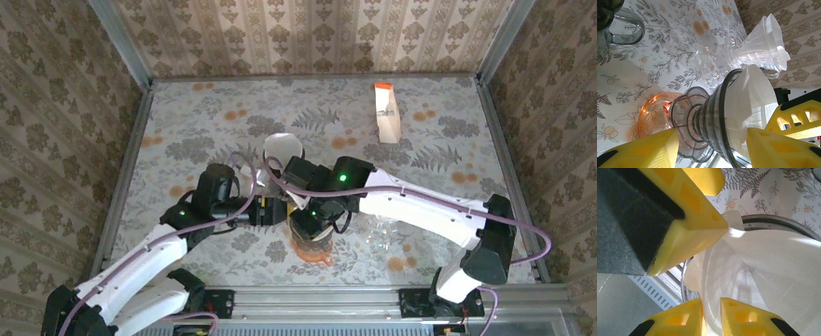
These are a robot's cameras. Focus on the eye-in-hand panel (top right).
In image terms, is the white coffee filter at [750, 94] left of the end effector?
No.
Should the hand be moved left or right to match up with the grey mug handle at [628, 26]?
Left.
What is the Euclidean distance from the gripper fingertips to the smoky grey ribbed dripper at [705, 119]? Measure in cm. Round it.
4 centimetres.
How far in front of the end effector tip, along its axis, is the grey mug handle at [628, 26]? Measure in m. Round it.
0.18 metres.
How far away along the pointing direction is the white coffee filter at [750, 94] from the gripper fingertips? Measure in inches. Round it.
1 inch.
